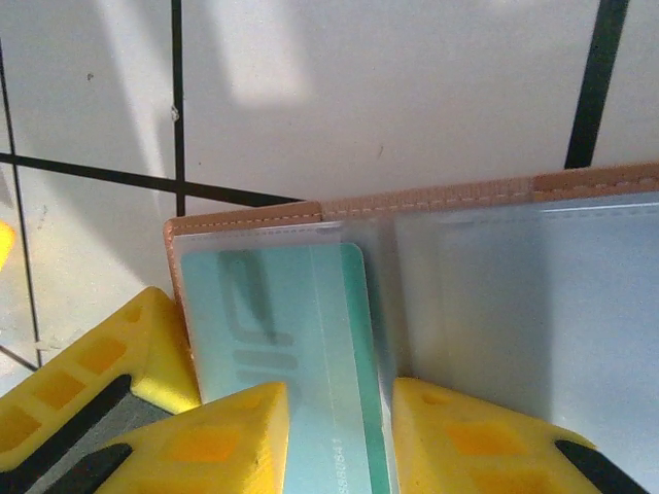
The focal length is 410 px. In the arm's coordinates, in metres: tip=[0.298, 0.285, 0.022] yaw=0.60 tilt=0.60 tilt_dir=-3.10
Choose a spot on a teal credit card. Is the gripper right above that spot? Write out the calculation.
Teal credit card: at (273, 309)
Going straight down, the gripper lands at: (341, 398)
Gap right in the image ≈ -0.018 m
Gap up in the image ≈ 0.020 m
Image right, in the arm's axes = (cos(yaw), sin(yaw)) = (cos(0.60), sin(0.60)) = (0.825, 0.565)
Image up, in the arm's axes = (-sin(yaw), cos(yaw)) = (-0.565, 0.825)
Move = gap right × image right + gap up × image up = -0.018 × (0.825, 0.565) + 0.020 × (-0.565, 0.825) = (-0.026, 0.006) m
New position = tip + move = (0.298, 0.285) + (-0.026, 0.006) = (0.272, 0.291) m
Length of the move = √((-0.026)² + 0.006²) = 0.027 m
Lined up (within 0.02 m)? 0.027 ≥ 0.02, so no
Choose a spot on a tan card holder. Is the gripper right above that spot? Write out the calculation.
Tan card holder: at (434, 198)
Going straight down, the gripper lands at: (341, 398)
Gap right in the image ≈ 0.019 m
Gap up in the image ≈ 0.046 m
Image right, in the arm's axes = (cos(yaw), sin(yaw)) = (cos(0.60), sin(0.60)) = (0.825, 0.565)
Image up, in the arm's axes = (-sin(yaw), cos(yaw)) = (-0.565, 0.825)
Move = gap right × image right + gap up × image up = 0.019 × (0.825, 0.565) + 0.046 × (-0.565, 0.825) = (-0.010, 0.049) m
New position = tip + move = (0.298, 0.285) + (-0.010, 0.049) = (0.288, 0.334) m
Length of the move = √((-0.010)² + 0.049²) = 0.050 m
Lined up (within 0.02 m)? 0.050 ≥ 0.02, so no
